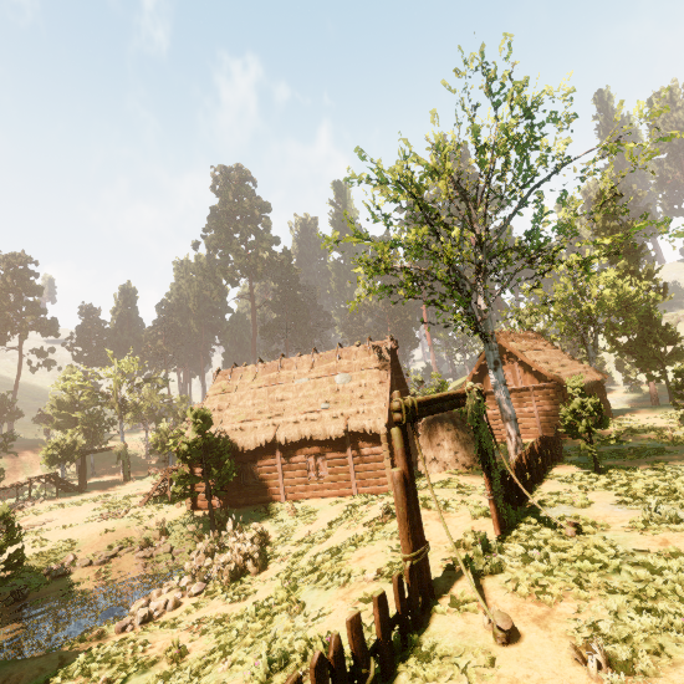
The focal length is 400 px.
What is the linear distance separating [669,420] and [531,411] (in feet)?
29.3

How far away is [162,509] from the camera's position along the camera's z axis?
2430 centimetres

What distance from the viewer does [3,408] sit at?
187 ft

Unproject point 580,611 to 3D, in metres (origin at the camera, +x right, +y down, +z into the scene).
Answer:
(3.73, 4.19, 6.30)

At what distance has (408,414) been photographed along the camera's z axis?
25.5 ft

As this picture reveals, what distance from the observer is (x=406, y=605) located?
6.61 metres

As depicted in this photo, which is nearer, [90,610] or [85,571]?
[90,610]

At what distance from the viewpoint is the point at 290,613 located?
945cm

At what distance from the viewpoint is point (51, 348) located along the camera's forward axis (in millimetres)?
69849

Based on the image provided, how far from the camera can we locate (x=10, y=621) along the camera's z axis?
1539 cm

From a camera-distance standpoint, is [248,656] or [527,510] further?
[527,510]

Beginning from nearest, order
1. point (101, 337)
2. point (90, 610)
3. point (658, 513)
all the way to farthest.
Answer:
1. point (658, 513)
2. point (90, 610)
3. point (101, 337)

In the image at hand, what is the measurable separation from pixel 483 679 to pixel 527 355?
86.3 feet

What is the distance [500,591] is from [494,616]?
1573 millimetres

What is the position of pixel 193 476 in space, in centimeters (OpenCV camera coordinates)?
(-711, 647, 1966)

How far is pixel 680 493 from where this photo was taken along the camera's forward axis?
1014 cm

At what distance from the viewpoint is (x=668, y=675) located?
4829 millimetres

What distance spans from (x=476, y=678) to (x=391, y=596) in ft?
9.49

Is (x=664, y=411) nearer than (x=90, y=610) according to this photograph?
No

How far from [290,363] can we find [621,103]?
20631 millimetres

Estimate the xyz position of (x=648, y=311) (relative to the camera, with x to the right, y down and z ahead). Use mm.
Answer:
(27133, -2703, 34356)

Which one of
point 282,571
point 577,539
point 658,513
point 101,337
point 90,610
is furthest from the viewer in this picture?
point 101,337

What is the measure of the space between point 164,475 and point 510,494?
71.3 ft
